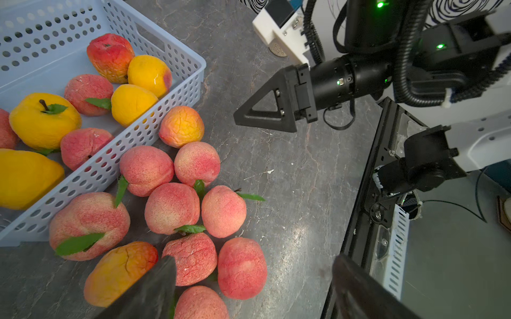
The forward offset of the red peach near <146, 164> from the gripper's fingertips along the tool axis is 6 inches.
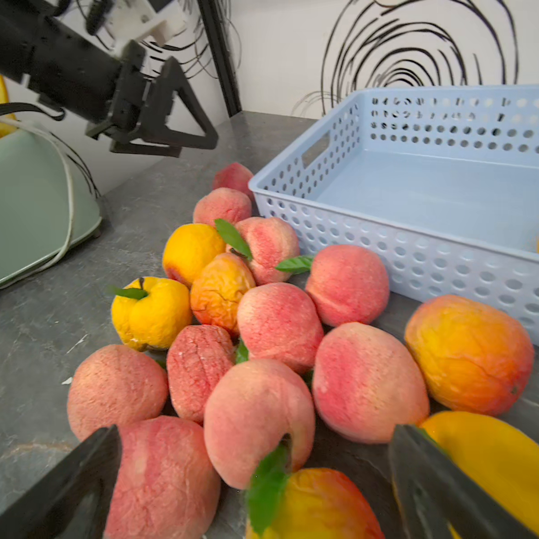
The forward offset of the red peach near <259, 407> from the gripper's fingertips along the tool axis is 2 inches.
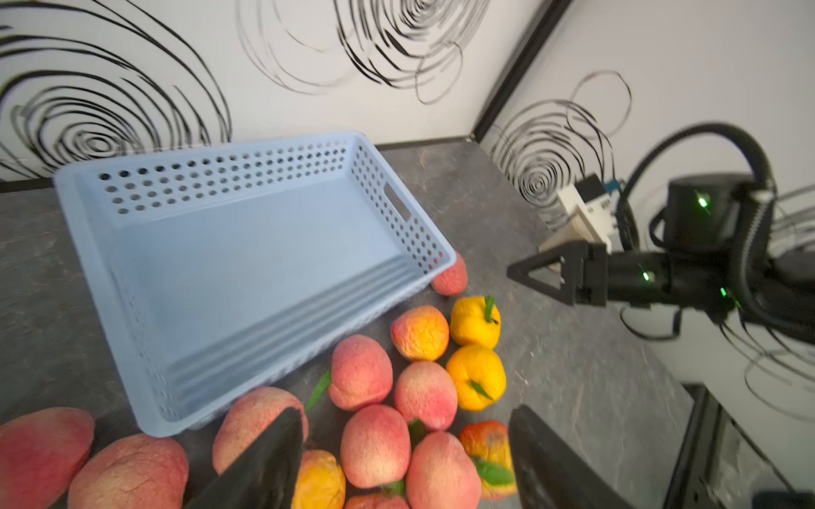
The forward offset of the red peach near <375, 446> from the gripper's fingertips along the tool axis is 4 inches.
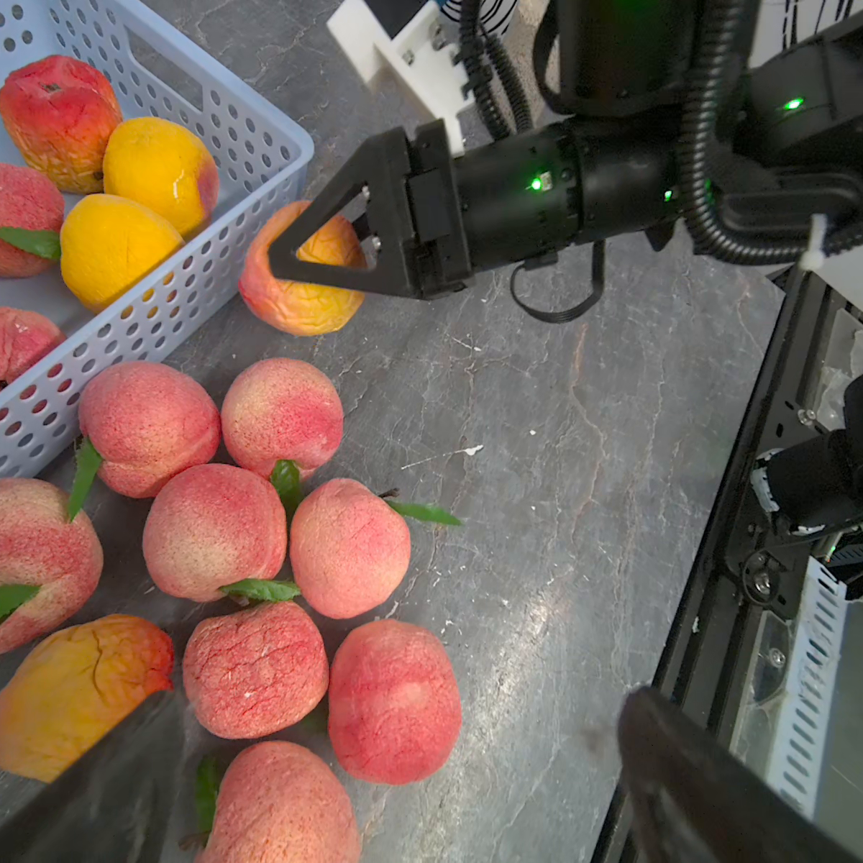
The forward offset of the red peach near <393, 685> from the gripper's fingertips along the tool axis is 4 inches.
